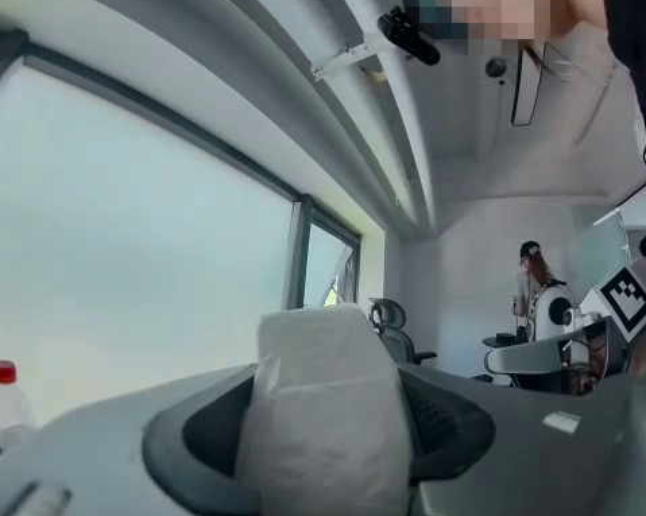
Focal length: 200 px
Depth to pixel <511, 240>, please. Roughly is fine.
198 centimeters
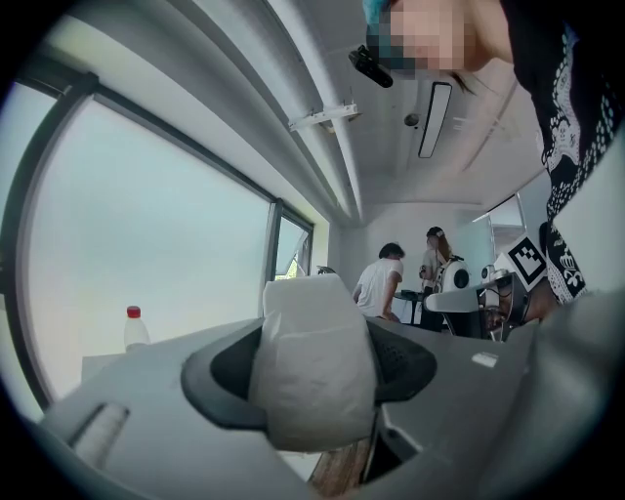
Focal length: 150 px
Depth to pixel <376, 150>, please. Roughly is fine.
233 centimeters
